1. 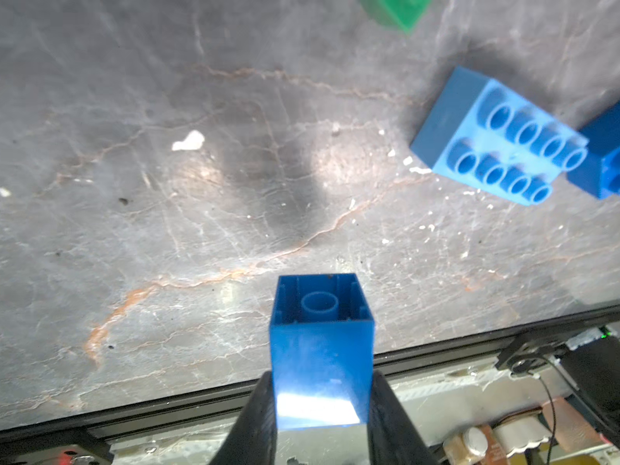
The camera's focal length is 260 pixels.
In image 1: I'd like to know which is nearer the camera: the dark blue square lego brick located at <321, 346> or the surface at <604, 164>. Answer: the dark blue square lego brick located at <321, 346>
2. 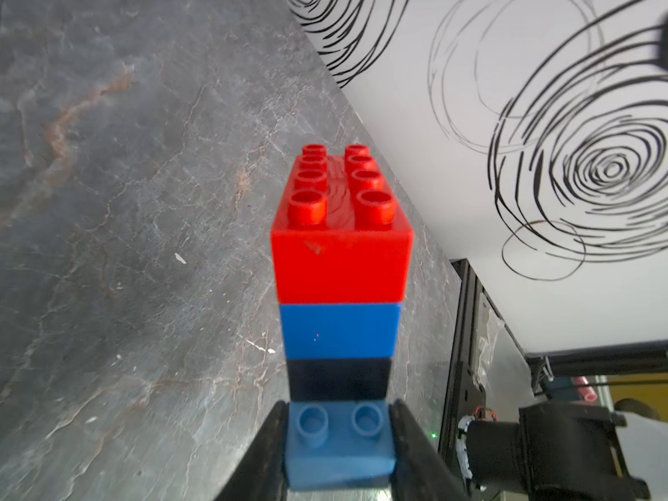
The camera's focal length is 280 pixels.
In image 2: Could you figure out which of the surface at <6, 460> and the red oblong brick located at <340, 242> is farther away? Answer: the surface at <6, 460>
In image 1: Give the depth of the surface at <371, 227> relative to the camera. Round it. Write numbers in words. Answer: fourteen centimetres
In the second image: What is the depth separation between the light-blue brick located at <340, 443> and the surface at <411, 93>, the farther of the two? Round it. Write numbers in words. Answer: thirty-five centimetres
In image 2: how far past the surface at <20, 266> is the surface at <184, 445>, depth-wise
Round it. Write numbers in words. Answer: two centimetres
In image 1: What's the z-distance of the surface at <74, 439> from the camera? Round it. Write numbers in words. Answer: twenty centimetres
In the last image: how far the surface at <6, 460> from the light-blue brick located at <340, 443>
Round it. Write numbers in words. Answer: fifteen centimetres
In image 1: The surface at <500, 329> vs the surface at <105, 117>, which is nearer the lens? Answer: the surface at <105, 117>
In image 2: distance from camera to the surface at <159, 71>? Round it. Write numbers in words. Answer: twenty-two centimetres
